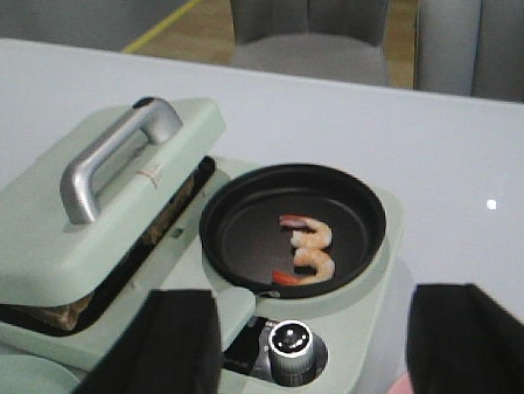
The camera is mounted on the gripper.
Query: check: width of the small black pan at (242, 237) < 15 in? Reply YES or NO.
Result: YES.
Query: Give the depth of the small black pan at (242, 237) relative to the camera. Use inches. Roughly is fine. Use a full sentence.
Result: The depth of the small black pan at (242, 237) is 20 in.
